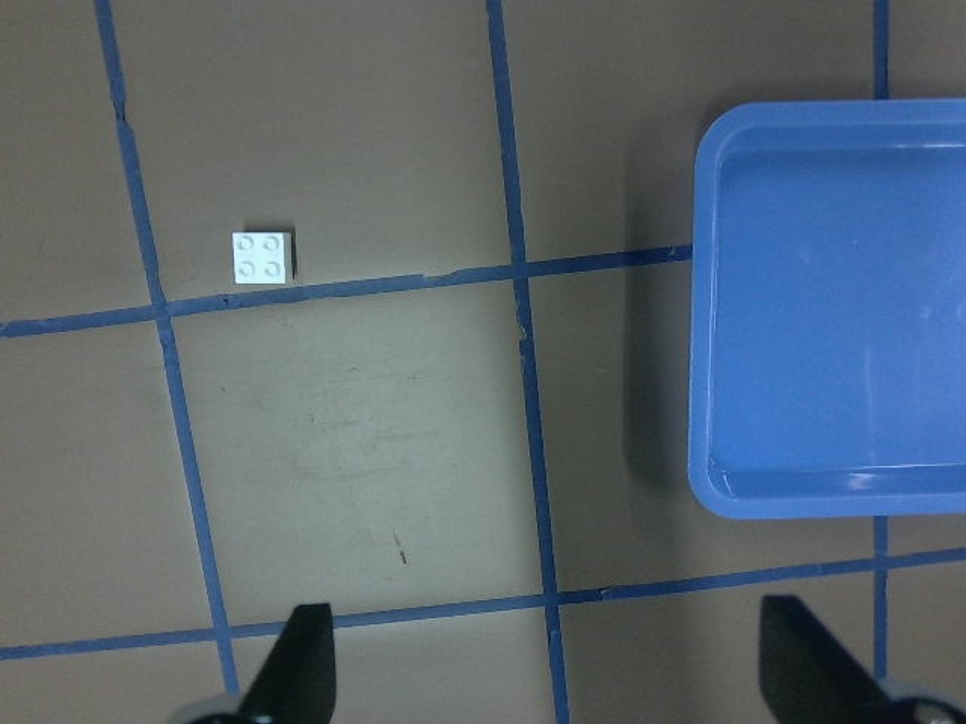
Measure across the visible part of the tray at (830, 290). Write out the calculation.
Real span ≈ 26.1 cm
Edges: (827, 103), (827, 515)
Span in the image = 515 − 103 = 412 px
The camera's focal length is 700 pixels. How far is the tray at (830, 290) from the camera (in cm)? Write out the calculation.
Depth = focal length × real span ÷ span in the image = 700 × 26.1 ÷ 412 = 44.3 cm
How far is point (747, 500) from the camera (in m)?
0.462
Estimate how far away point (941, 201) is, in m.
0.458
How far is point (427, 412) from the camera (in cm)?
48.1
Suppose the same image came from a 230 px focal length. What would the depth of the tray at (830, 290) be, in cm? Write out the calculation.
Depth = focal length × real span ÷ span in the image = 230 × 26.1 ÷ 412 = 14.6 cm
